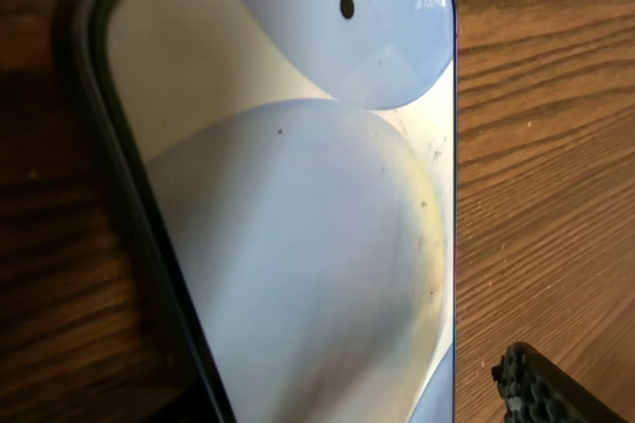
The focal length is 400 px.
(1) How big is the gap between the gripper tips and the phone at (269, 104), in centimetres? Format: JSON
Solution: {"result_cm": 6.2}
